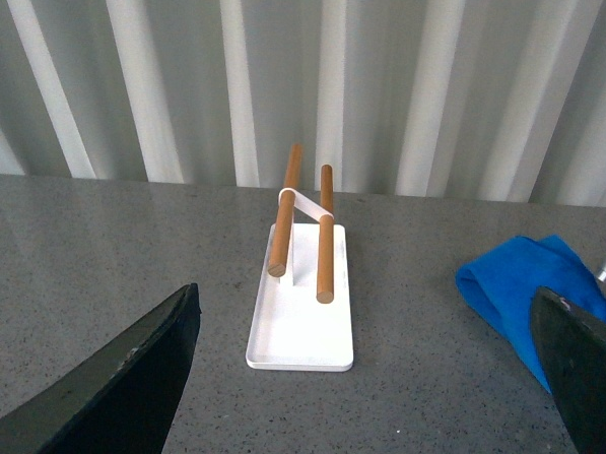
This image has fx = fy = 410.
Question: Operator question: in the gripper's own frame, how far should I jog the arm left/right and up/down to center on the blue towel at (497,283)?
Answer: Right 16.1 centimeters / down 18.4 centimeters

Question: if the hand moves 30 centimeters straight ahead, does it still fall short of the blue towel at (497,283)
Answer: No

